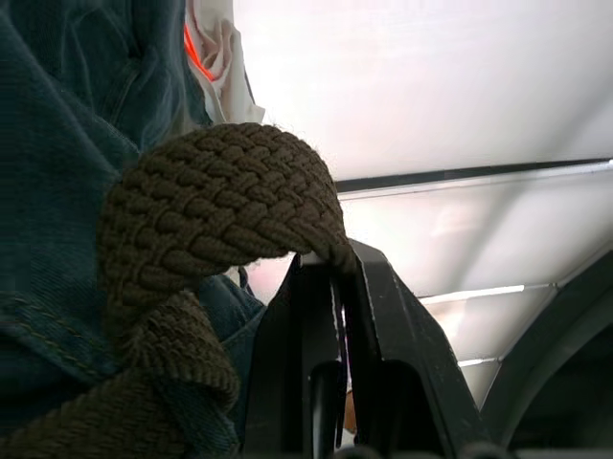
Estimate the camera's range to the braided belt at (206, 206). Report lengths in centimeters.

~6.5 cm

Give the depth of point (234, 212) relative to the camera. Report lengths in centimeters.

~6.5 cm

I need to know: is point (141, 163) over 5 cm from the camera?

yes

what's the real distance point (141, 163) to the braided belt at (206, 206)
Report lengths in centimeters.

~1.7 cm

